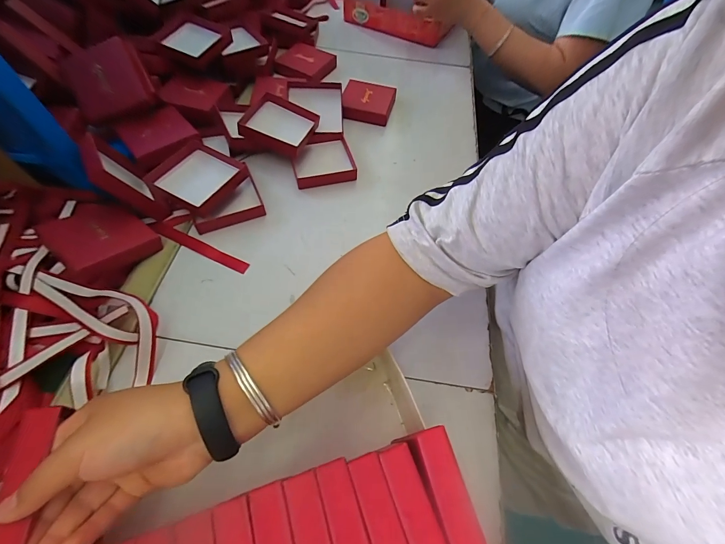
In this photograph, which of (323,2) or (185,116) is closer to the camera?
(185,116)

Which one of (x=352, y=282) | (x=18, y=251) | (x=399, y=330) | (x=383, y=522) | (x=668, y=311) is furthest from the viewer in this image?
(x=18, y=251)

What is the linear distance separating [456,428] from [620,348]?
17.4cm

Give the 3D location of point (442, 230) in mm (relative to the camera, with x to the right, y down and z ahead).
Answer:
(63, -33, 258)

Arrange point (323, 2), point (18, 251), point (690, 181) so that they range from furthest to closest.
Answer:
point (323, 2) → point (18, 251) → point (690, 181)

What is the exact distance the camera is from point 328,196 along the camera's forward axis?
483mm

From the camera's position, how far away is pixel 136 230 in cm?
40.0

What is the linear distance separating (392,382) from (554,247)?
0.661 feet

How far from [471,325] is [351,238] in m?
0.192

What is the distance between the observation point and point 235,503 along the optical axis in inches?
8.14

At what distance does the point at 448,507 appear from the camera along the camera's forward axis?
0.690 ft

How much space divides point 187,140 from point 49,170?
168mm

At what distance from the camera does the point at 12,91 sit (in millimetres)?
328

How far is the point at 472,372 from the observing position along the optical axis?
0.355 metres

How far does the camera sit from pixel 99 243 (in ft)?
1.215

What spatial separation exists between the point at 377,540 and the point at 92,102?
61.1 centimetres

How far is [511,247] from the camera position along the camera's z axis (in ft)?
0.777

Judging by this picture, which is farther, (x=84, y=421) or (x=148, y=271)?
(x=148, y=271)

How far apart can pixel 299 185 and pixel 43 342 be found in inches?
13.45

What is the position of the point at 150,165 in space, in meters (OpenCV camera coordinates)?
(-0.295, -0.148, 0.456)

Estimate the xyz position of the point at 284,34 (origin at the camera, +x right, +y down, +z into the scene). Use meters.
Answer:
(-0.156, -0.478, 0.657)

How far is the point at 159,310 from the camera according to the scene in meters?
0.370

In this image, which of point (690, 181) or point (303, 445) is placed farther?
point (303, 445)
